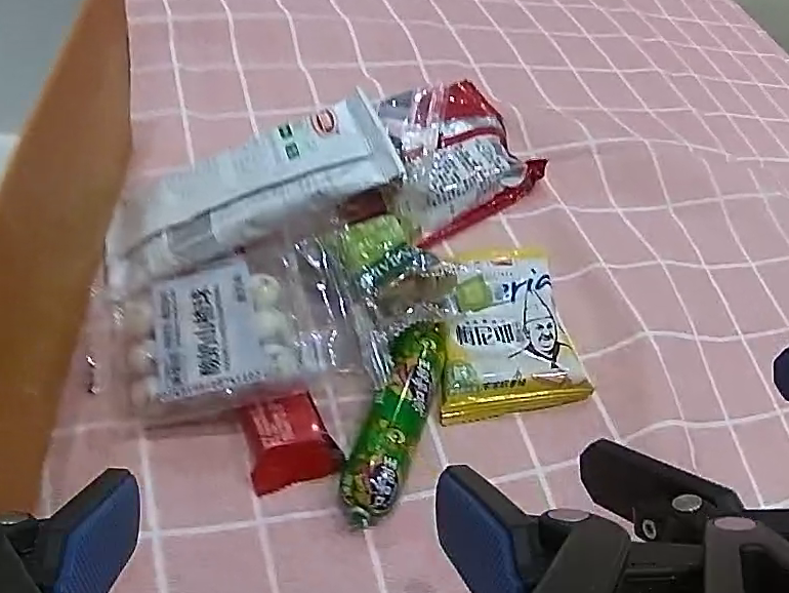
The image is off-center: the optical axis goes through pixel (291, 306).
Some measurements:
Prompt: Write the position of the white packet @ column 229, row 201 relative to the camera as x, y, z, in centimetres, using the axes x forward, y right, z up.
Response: (33.7, -2.6, 4.5)

